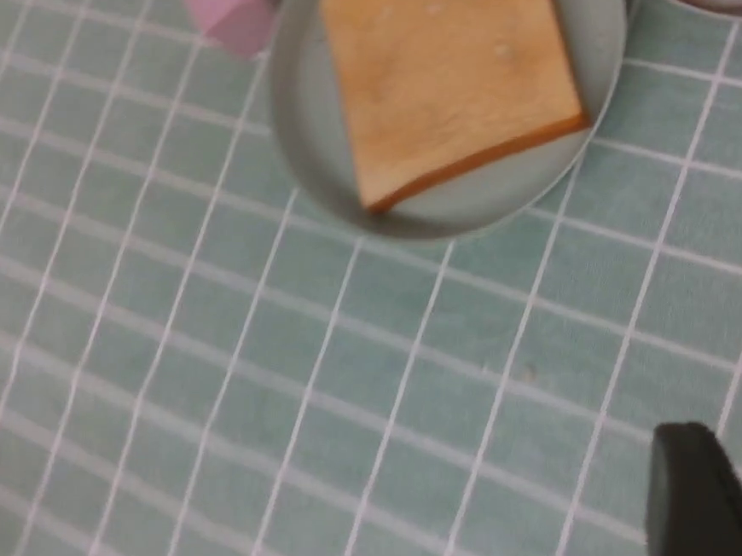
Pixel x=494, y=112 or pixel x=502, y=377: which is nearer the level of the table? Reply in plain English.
Pixel x=502, y=377 is lower.
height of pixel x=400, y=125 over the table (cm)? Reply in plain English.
Its height is 2.2 centimeters.
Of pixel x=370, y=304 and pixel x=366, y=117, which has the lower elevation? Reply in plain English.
Pixel x=370, y=304 is lower.
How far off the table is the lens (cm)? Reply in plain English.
The camera is at 34.6 centimeters.
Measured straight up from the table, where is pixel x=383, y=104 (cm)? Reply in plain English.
It's 2.1 centimeters up.
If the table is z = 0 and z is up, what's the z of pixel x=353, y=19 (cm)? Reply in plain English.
Its height is 2.1 centimeters.
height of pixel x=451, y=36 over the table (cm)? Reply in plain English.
Its height is 2.2 centimeters.
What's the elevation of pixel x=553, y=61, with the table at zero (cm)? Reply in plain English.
Its height is 2.3 centimeters.
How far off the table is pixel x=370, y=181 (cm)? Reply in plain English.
Its height is 2.0 centimeters.
